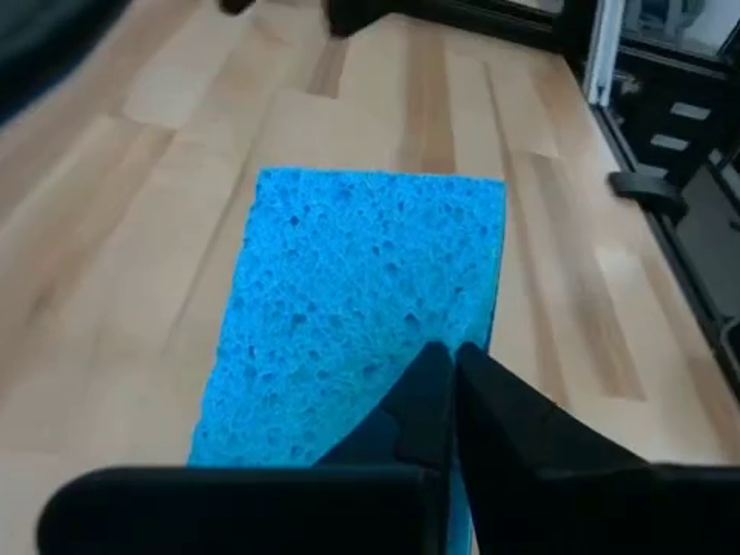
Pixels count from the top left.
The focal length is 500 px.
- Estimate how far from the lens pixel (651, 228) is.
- Approx. 33.8 centimetres
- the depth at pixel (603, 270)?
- Approx. 29.5 centimetres
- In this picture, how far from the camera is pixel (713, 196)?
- Approx. 217.9 centimetres
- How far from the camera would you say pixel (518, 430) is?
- Approx. 6.5 centimetres
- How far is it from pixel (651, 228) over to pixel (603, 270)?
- Approx. 7.7 centimetres
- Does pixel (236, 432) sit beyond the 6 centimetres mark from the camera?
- Yes
